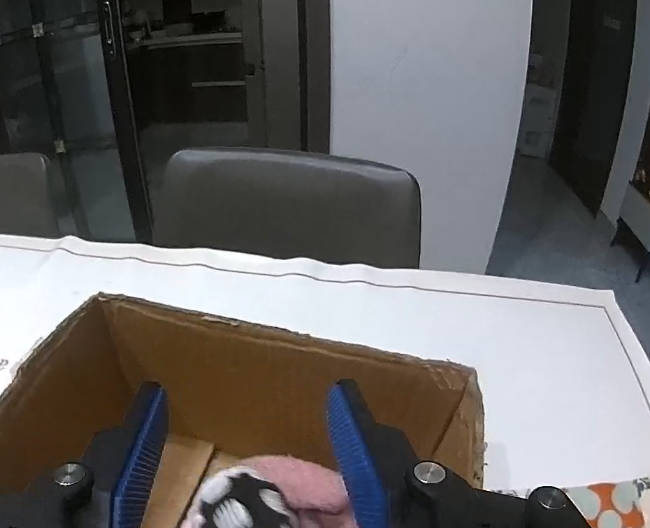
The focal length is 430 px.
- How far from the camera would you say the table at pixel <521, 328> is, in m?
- The camera is separated from the table at pixel <521, 328> by 0.46 meters.
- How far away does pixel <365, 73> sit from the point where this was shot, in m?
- From the lens, pixel <365, 73> is about 1.14 meters away.
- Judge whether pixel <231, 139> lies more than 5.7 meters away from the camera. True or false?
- false
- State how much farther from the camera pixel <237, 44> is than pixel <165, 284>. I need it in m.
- The depth gap between pixel <165, 284> and the farther pixel <237, 44> is 2.33 meters.
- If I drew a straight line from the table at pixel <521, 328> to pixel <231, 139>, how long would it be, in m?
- A string stretched from the table at pixel <521, 328> to pixel <231, 139> would measure 2.69 meters.
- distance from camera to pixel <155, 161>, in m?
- From the lens, pixel <155, 161> is about 2.55 meters away.
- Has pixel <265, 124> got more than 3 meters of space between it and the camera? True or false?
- false
